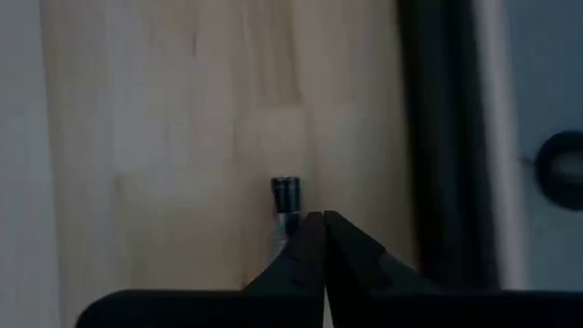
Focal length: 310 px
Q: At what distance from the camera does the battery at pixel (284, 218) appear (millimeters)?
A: 112 millimeters
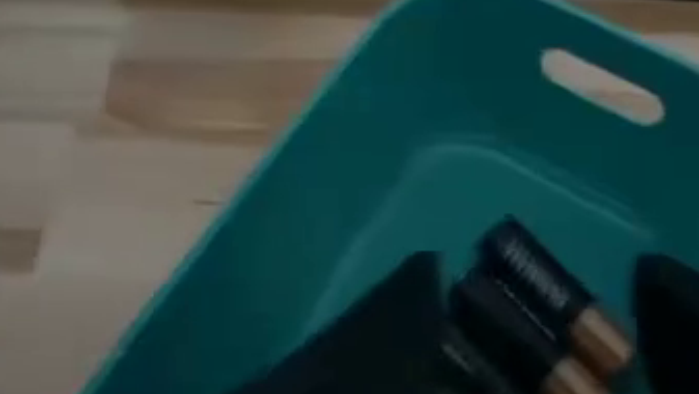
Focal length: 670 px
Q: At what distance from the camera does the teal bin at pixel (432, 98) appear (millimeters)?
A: 183 millimeters
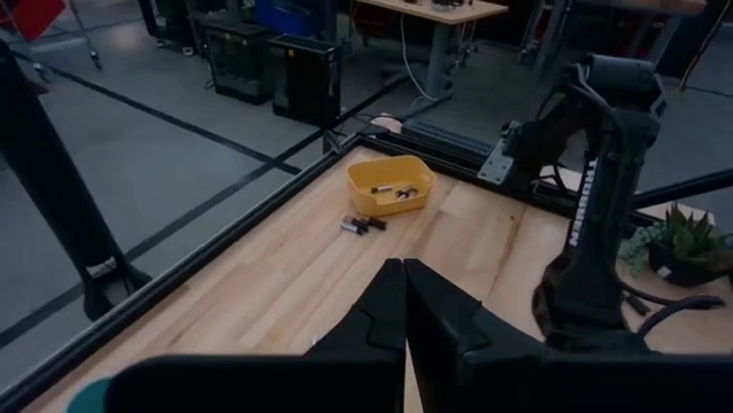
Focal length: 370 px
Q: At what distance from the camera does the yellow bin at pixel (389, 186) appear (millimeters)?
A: 735 millimeters
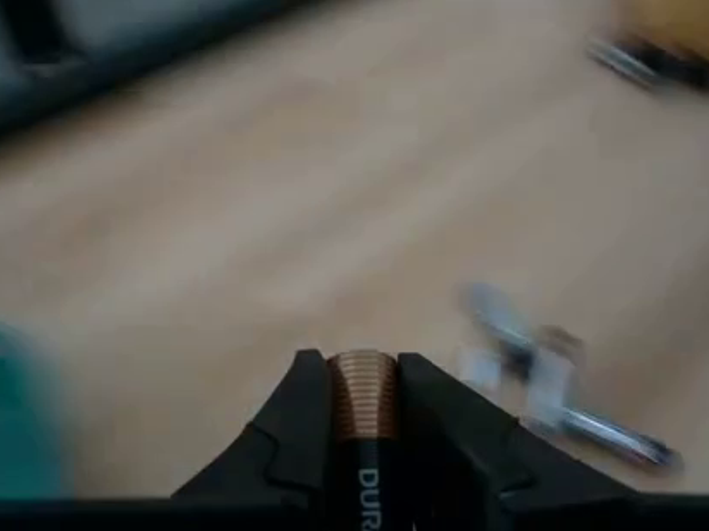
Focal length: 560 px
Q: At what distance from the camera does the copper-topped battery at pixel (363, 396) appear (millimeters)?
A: 88 millimeters
